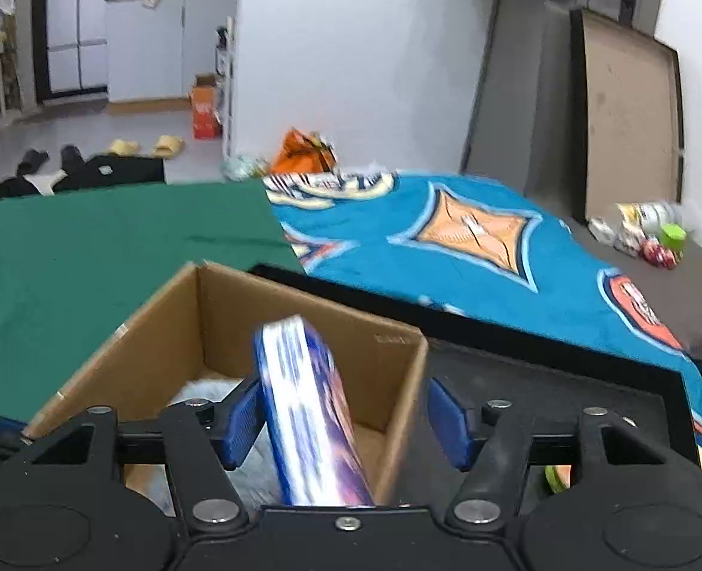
How far is point (658, 197) from where the picture was taken? No need to be exact. Tell me briefly.
Answer:
About 80 centimetres from the camera.
How far from the camera would you say point (634, 339) is? No need to be exact. Answer in a sentence.
Answer:
It's roughly 41 centimetres from the lens.
Say how far point (658, 197) is from point (634, 339). No need to be exact. Tell me briefly.
Answer:
Around 59 centimetres.
For point (368, 391) and point (111, 67), whose distance to the camera is larger? Tell me briefly.
Answer:
Point (111, 67).
